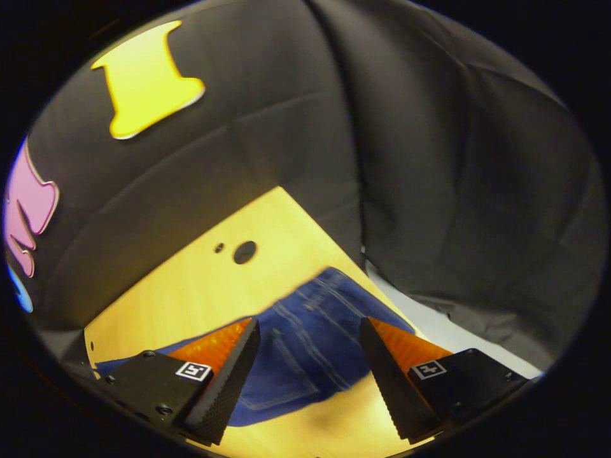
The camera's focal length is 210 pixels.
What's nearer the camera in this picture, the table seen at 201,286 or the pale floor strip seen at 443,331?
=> Going with the table.
